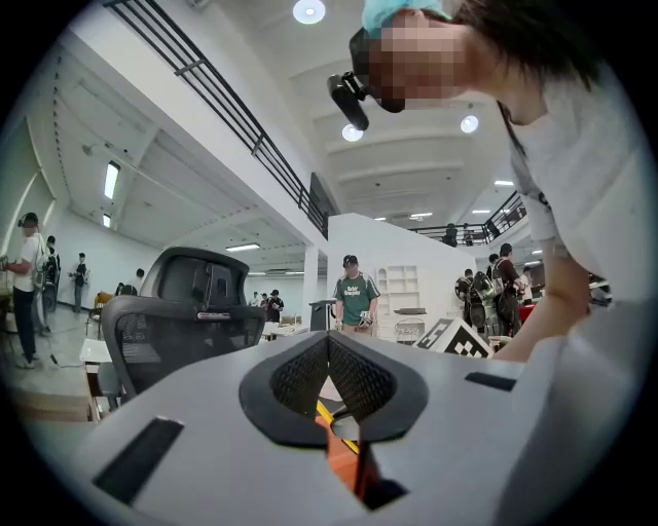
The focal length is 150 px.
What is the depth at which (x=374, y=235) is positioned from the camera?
3976 millimetres

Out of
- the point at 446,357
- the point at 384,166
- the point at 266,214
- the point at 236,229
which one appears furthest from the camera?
the point at 384,166

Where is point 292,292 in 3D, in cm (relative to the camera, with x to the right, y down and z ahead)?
(-126.9, 112.8, 539.1)

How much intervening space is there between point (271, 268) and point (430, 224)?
245.74 inches

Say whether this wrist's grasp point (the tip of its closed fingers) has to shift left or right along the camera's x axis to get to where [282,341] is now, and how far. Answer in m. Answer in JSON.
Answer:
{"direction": "left", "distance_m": 0.037}

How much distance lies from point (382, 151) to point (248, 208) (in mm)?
4135

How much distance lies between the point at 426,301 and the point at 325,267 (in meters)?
2.890

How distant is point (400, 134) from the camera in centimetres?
336.1

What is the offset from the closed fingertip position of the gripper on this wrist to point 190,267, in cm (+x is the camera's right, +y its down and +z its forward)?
(-36.8, -3.5, 22.0)

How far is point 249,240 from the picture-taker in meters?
3.732

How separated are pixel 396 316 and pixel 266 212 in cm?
329.9

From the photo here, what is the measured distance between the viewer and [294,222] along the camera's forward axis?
270.7 cm

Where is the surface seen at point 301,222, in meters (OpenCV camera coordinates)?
(-0.520, -0.757, 2.984)

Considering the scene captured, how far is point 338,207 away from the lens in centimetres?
542.7

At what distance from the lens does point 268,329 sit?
2648 millimetres

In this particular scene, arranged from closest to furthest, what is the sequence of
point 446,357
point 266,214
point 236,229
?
1. point 446,357
2. point 266,214
3. point 236,229

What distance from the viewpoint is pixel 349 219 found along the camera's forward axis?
439.1 centimetres

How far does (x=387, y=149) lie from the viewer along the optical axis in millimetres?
3892

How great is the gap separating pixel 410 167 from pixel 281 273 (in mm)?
5814

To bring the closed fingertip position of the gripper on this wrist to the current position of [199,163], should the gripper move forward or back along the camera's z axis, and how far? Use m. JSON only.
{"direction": "forward", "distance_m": 1.327}

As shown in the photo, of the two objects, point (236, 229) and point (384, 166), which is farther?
point (384, 166)

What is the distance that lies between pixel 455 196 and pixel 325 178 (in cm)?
495.8

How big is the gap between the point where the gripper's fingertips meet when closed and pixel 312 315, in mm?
2647

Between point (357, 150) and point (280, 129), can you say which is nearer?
point (280, 129)

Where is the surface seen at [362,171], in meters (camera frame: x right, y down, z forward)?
(1.151, -3.023, 4.737)

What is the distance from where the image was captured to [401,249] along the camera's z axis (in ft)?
11.969

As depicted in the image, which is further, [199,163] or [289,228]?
[289,228]
